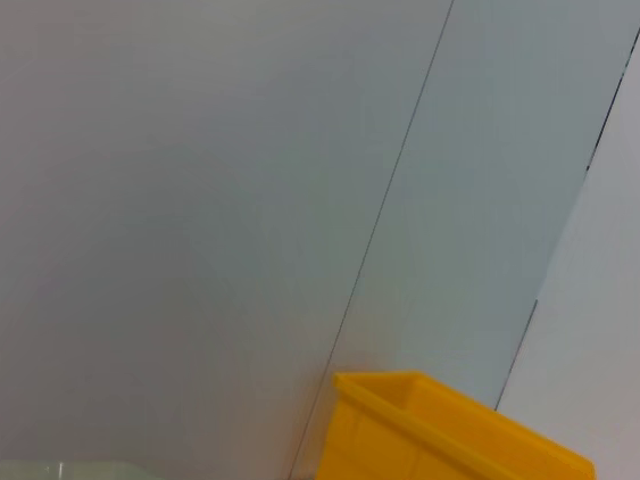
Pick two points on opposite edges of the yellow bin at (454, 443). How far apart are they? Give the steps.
Real span ≈ 22.5 cm
Edge pixels: (324, 440), (591, 463)
Span in the image = √((591 - 324)² + (463 - 440)²) = 268 px
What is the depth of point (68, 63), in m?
0.363
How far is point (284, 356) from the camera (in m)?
0.575
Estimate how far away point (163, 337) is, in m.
0.470
